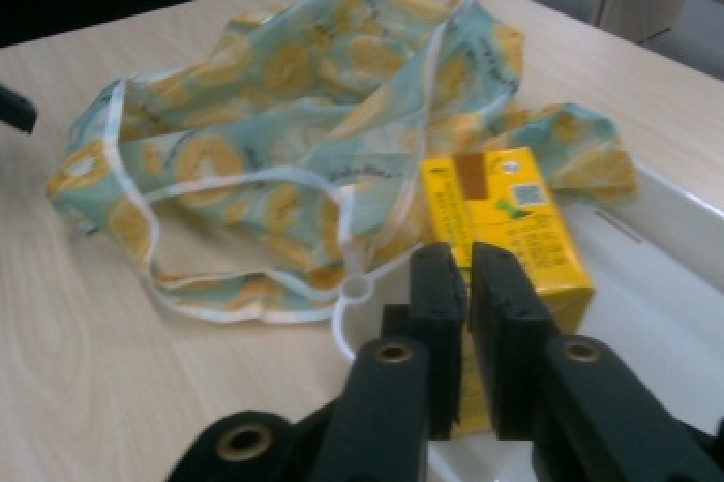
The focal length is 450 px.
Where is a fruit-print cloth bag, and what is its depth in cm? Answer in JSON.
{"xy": [282, 135], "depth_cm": 25.0}
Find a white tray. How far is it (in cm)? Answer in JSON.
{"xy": [708, 305], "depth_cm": 25.0}
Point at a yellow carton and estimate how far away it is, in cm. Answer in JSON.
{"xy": [493, 207], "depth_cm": 14.3}
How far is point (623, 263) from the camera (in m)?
0.269
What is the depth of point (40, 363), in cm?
22.6
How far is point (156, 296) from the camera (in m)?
0.252
